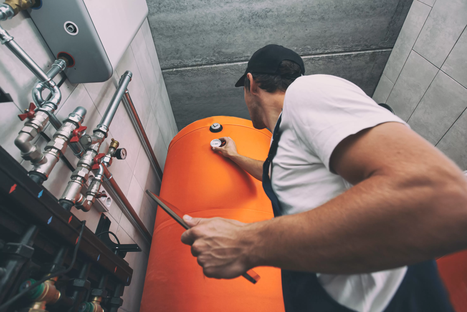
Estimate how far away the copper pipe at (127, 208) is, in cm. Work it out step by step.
Edges: (102, 166), (151, 241)
Physical span ≈ 40.8 cm
Apparent span = √((151 − 102)² + (241 − 166)²) = 90 px
Focal length ≈ 240 px
Distance = focal length × physical span / apparent span = 240 × 40.8 / 90 = 108.8 cm
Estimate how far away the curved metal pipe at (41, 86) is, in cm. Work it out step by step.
Edges: (66, 63), (33, 100)
Physical span ≈ 13.4 cm
Apparent span = √((66 − 33)² + (100 − 63)²) = 50 px
Distance = focal length × physical span / apparent span = 240 × 13.4 / 50 = 64.3 cm
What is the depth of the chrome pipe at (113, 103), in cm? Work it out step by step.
Edges: (126, 70), (100, 131)
Physical span ≈ 27.0 cm
Apparent span = √((126 − 100)² + (131 − 70)²) = 66 px
Distance = focal length × physical span / apparent span = 240 × 27.0 / 66 = 98.2 cm
